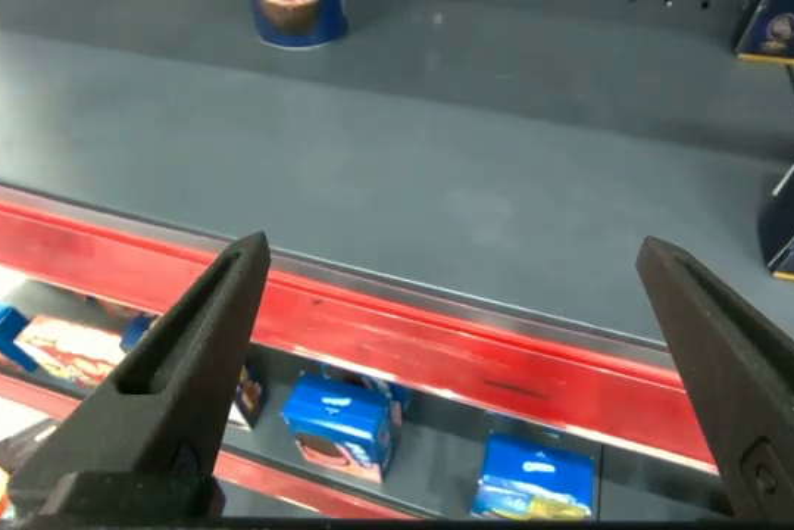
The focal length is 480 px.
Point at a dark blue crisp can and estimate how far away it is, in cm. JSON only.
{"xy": [299, 24], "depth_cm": 28.8}
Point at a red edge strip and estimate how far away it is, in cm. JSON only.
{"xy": [609, 398], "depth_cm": 17.9}
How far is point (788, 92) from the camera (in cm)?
26.7
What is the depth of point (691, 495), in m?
0.47
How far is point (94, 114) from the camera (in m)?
0.26
